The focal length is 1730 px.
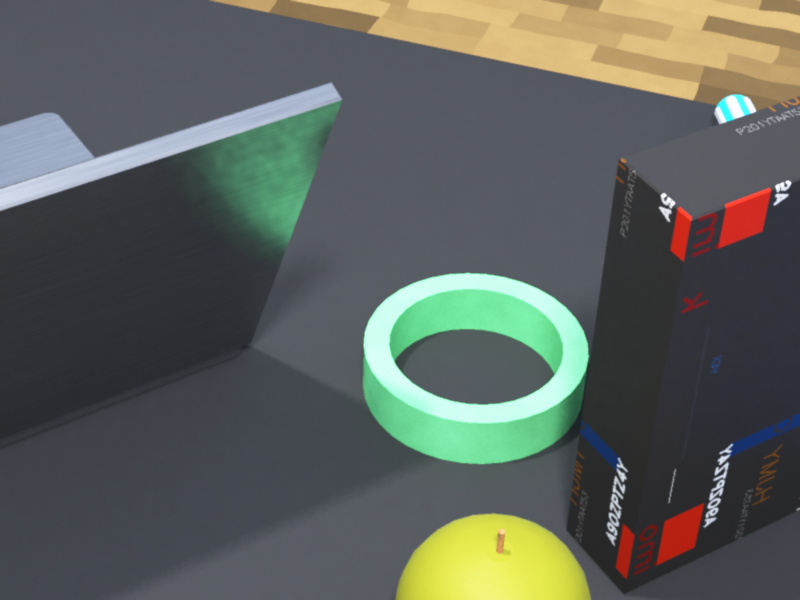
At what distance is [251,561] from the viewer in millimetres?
685

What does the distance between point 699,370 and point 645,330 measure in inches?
1.06

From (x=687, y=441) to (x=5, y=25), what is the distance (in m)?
0.523

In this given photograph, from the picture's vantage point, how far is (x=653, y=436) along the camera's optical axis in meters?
0.622

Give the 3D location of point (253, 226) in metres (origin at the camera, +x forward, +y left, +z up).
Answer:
(0.669, 0.057, 0.028)

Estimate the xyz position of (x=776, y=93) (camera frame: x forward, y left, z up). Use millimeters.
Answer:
(2369, -516, 283)

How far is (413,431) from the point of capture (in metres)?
0.729

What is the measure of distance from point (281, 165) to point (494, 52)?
1.822 meters

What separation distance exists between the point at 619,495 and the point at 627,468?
16 millimetres

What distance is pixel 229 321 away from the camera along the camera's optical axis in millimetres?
739

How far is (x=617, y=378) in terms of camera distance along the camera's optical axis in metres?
0.629

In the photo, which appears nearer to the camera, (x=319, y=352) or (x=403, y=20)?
(x=319, y=352)

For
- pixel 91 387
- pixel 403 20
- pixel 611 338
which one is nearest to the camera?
pixel 611 338

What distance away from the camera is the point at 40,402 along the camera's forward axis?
0.710 m

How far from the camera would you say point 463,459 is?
729 millimetres

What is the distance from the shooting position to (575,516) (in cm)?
69.2

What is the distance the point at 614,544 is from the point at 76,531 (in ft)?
0.703

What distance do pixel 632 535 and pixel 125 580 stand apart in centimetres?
19.7

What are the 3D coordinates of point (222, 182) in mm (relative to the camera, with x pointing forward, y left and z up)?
(623, 64, 42)

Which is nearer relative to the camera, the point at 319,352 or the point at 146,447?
the point at 146,447

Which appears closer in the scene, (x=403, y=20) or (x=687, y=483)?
(x=687, y=483)

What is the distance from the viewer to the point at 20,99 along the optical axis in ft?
3.043

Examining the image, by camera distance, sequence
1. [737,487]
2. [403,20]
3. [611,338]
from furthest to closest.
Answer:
1. [403,20]
2. [737,487]
3. [611,338]
